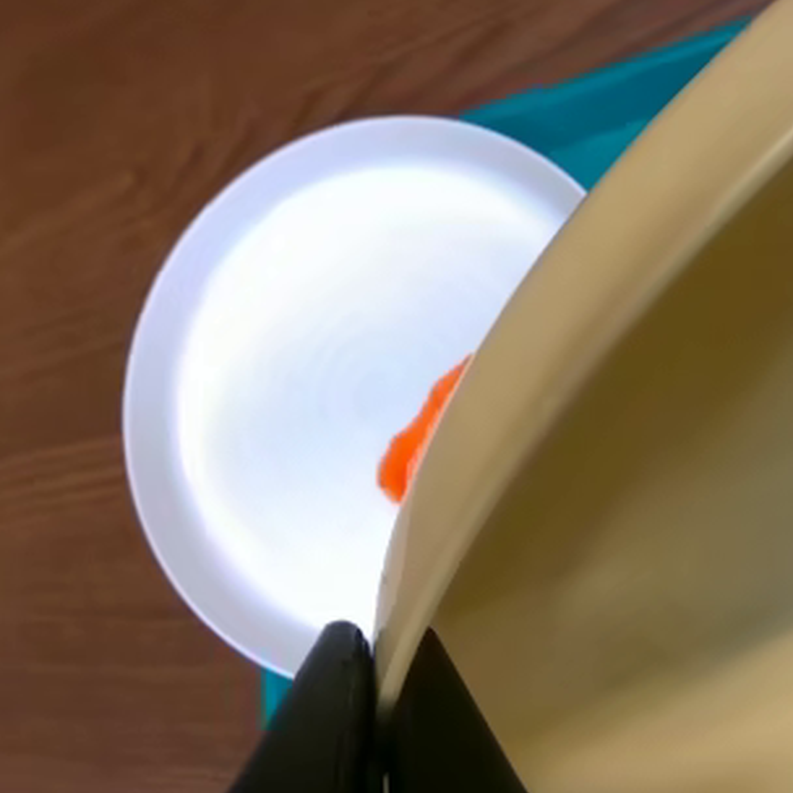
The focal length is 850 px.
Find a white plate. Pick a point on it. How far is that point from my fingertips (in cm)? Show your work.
Where the fingertips would meet: at (371, 667), depth ≈ 9.5 cm
White plate: at (343, 269), depth ≈ 30.1 cm
Forward = object depth - fingertip depth = 30.1 - 9.5 = 20.6 cm
Right of the fingertips ≈ -1.2 cm
Down from the fingertips ≈ -6.8 cm
Straight-line distance = √(forward² + right² + down²) = √(20.6² + (-1.2)² + (-6.8)²) = 21.7 cm
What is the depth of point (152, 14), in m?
0.399
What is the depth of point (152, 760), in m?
0.331
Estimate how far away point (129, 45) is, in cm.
40.3
